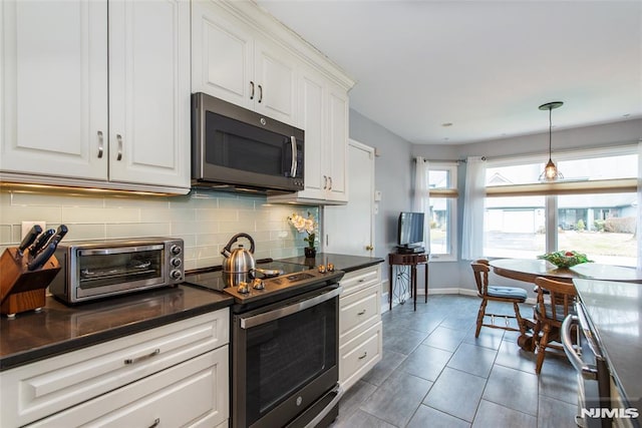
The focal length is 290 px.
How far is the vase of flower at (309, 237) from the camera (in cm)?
253.9
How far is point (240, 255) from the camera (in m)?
1.75
